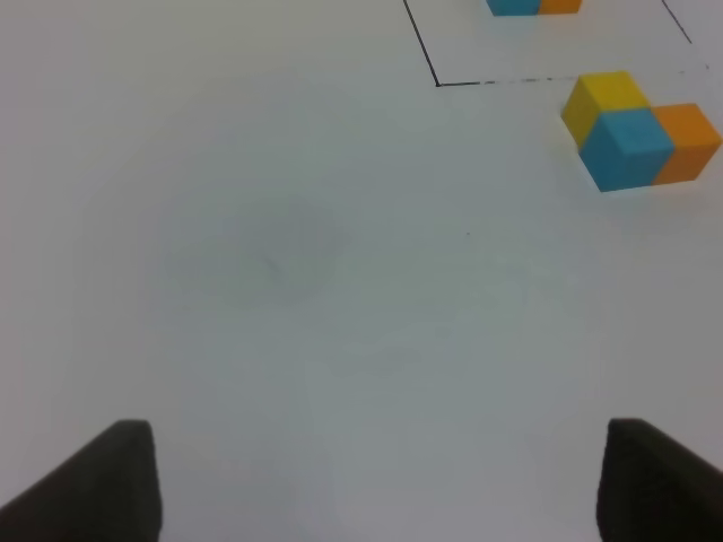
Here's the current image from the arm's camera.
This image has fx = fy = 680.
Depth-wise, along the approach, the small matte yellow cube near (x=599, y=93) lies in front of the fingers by 39.4 cm.
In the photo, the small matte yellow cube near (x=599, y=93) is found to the right of the gripper.
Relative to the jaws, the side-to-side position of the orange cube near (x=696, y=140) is 21.7 cm to the right.
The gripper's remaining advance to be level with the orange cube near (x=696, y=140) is 35.5 cm.
